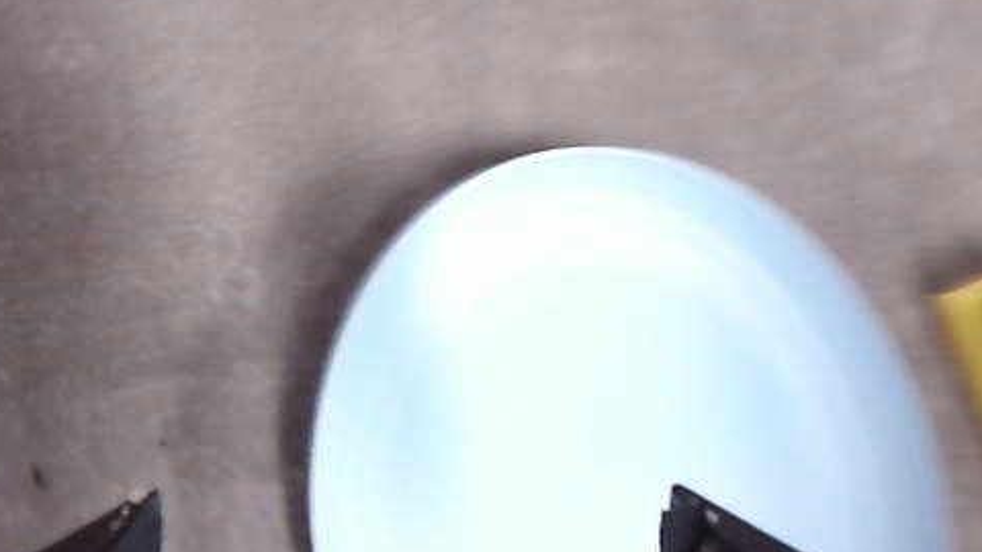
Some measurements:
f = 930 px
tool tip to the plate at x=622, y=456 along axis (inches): 4.9
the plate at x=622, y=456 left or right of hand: right
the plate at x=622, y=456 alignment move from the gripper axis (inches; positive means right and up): (2.4, -2.2)
